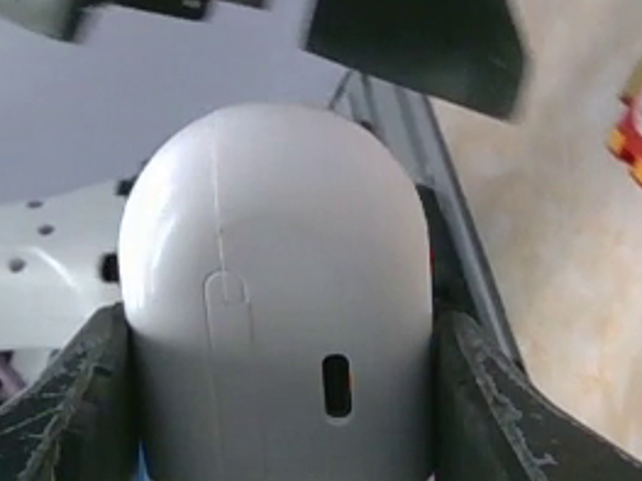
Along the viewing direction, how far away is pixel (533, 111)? 49.0 centimetres.
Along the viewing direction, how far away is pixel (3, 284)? 43.1 centimetres.
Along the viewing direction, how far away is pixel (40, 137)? 76.5 centimetres.
